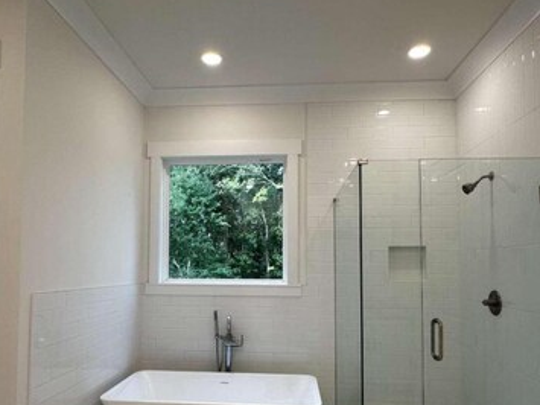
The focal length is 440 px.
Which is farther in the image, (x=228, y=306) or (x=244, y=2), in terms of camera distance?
(x=228, y=306)

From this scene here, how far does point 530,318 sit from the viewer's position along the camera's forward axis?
2367mm

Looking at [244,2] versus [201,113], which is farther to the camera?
[201,113]

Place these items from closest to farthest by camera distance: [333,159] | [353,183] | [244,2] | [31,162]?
[31,162]
[244,2]
[353,183]
[333,159]

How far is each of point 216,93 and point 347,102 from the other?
1.08 m

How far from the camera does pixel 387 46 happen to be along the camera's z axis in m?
3.09

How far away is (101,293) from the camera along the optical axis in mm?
2825

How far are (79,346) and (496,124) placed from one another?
293 centimetres

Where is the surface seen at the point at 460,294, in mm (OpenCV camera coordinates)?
(1232, 609, 2871)

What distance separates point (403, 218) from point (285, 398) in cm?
156

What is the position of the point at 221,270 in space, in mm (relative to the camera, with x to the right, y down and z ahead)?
(-425, 598, 3794)

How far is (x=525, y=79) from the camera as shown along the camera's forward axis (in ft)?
8.61

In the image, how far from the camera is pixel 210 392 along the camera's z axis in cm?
317

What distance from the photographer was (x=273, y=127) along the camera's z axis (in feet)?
12.4

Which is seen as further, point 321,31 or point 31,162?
point 321,31

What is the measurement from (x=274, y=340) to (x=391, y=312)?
104 cm

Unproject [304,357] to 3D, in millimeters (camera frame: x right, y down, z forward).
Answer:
(277, 1247, 3458)

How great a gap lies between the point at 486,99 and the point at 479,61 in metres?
0.26

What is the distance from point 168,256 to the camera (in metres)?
3.83

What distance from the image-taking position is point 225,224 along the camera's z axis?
3.89 metres

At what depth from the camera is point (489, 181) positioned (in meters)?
2.77

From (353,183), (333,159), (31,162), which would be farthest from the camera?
(333,159)

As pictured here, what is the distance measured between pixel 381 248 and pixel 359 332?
606mm
